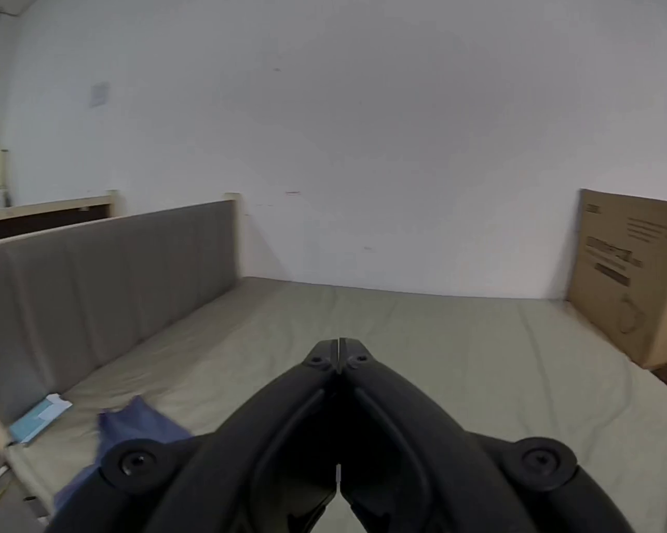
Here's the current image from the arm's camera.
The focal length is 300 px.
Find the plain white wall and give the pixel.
(x=352, y=79)

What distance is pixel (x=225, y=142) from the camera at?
Pixel (x=225, y=142) has a depth from the camera of 119.3 centimeters.

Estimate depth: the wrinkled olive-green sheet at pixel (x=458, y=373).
As far as I can tell, the wrinkled olive-green sheet at pixel (x=458, y=373) is 67.9 centimeters from the camera.

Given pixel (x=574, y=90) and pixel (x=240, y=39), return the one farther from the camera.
Out of pixel (x=574, y=90) and pixel (x=240, y=39), the one further from the camera is pixel (x=240, y=39).

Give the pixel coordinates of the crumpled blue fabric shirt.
(x=139, y=429)

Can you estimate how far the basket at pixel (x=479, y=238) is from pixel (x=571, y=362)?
I'd need a view that shows the basket, and this one doesn't.

